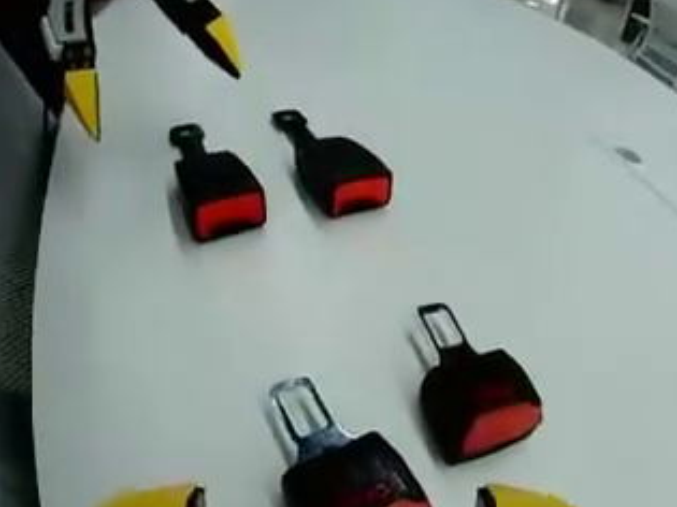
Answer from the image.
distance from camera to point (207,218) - 27.3 cm
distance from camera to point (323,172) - 31.0 cm
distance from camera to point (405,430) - 20.8 cm
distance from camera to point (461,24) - 75.5 cm
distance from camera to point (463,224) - 33.6 cm
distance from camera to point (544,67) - 66.8 cm
